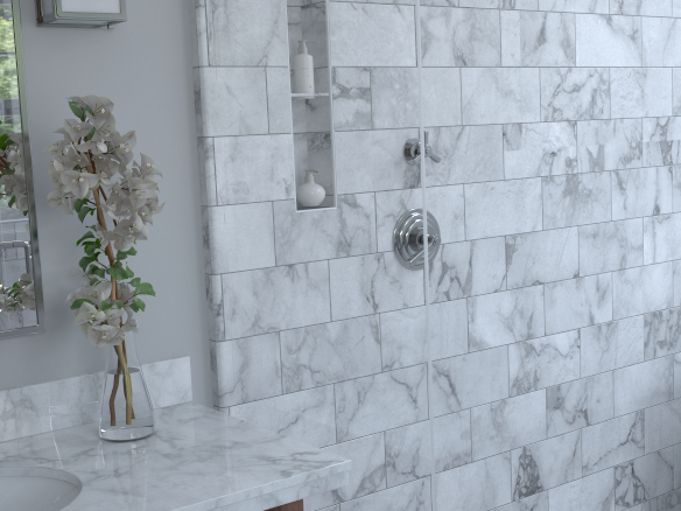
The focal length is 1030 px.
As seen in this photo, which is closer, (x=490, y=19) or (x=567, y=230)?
(x=567, y=230)

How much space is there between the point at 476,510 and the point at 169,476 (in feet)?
8.47

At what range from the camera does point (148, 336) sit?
2.40m

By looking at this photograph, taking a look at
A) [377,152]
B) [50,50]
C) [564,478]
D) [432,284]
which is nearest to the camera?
[50,50]

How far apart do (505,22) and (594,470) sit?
2247 mm

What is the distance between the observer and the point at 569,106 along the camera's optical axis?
5.05 meters

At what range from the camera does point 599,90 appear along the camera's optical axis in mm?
5105

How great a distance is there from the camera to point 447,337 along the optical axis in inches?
179

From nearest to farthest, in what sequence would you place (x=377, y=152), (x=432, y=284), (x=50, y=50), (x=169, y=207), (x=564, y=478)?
(x=50, y=50)
(x=169, y=207)
(x=564, y=478)
(x=432, y=284)
(x=377, y=152)

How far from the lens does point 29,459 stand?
206 centimetres

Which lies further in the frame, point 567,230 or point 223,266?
point 567,230

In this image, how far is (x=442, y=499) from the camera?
428 cm

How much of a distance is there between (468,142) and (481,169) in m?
0.16

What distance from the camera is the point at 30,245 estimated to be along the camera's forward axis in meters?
2.19

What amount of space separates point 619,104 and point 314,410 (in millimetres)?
2123

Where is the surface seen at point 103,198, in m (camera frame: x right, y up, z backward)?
(-0.53, 0.13, -2.31)

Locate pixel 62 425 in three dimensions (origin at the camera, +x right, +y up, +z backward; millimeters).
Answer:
(-611, -373, -2263)

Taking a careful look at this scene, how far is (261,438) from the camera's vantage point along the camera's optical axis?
2.13 m

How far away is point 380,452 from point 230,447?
241cm

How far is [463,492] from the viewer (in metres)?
4.28

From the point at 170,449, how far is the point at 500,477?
2494 mm

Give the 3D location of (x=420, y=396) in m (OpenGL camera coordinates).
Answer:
(0.34, -0.60, -4.45)

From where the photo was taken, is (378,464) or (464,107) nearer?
(378,464)
